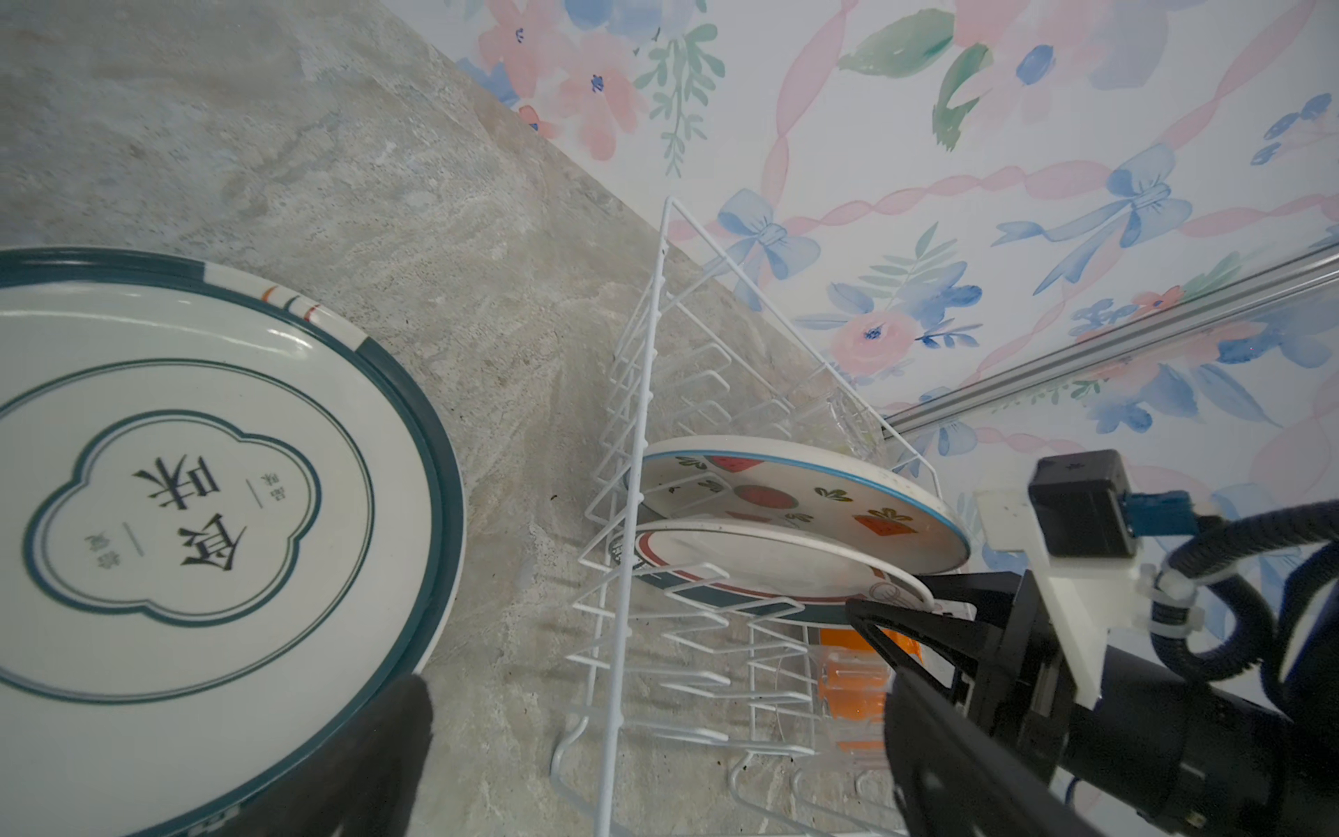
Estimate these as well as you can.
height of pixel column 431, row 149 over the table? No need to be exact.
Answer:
It's 0 centimeters up.
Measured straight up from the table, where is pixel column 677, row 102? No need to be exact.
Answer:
Its height is 9 centimeters.
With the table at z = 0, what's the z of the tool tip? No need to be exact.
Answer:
The tips are 18 centimeters up.
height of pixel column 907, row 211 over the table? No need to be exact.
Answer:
Its height is 19 centimeters.
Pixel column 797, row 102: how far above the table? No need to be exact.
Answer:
It's 17 centimeters up.
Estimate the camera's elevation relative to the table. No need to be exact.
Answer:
The camera is at 25 centimeters.
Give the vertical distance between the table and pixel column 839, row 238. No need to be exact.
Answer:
Its height is 13 centimeters.
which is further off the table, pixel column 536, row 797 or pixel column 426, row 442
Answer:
It's pixel column 426, row 442.
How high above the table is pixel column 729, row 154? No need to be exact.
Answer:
Its height is 10 centimeters.
